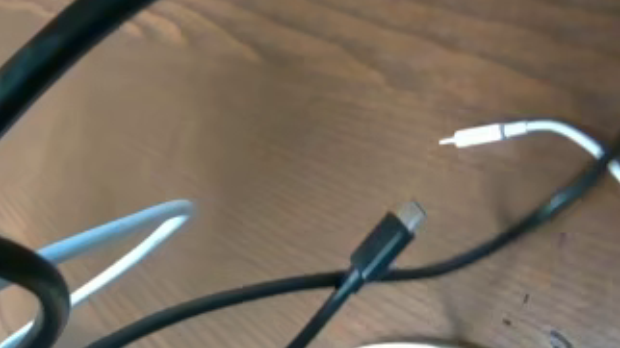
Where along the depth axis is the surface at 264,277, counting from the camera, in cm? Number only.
29.3
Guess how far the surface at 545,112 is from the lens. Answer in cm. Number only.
22.6
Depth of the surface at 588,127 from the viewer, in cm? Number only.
21.5
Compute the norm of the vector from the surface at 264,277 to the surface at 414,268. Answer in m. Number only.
0.080
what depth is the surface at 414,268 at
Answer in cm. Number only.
24.3
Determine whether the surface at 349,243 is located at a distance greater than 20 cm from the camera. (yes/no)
yes
